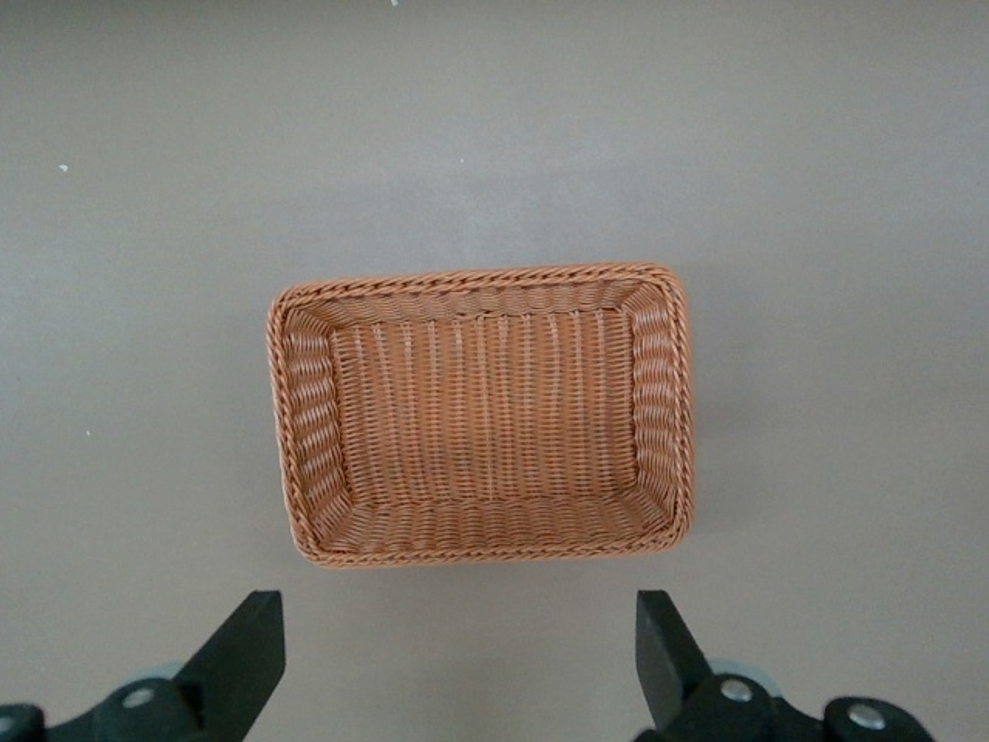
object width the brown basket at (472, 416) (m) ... 0.241
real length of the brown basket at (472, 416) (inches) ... 13.4
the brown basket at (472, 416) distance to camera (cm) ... 55.1
